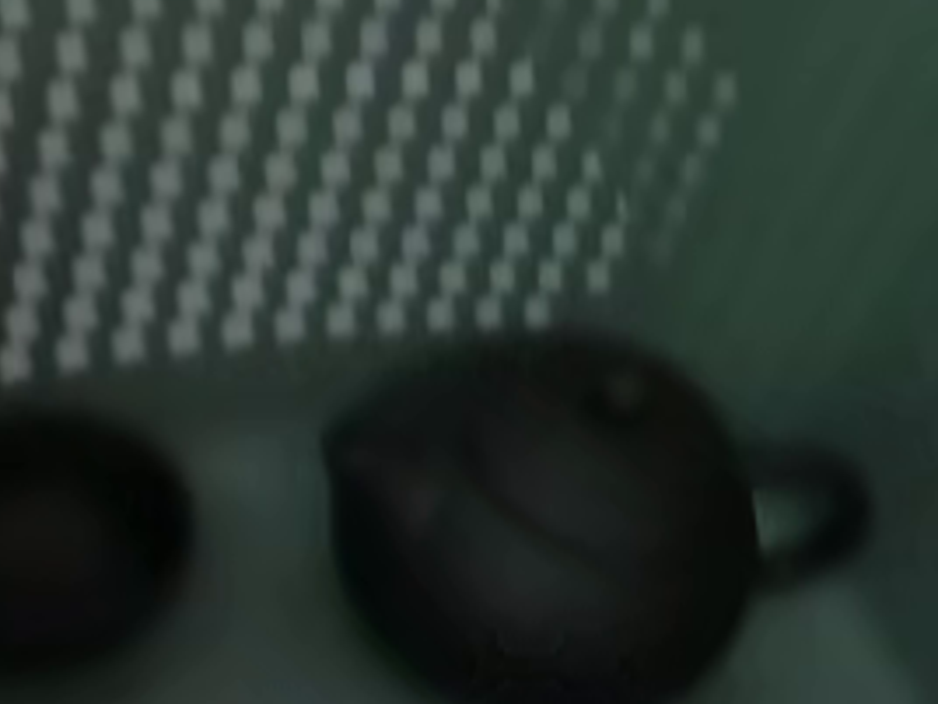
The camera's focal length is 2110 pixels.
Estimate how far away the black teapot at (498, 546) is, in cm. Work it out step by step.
Physical span ≈ 7.4 cm
Opposite edges: (343, 578), (751, 494)
Span in pixels = √((751 − 343)² + (578 − 494)²) = 417 px
Distance = focal length × physical span ÷ span in pixels = 2110 × 7.4 ÷ 417 = 37.4 cm
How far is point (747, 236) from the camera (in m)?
0.42
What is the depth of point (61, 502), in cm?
36.5
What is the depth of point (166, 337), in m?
0.38
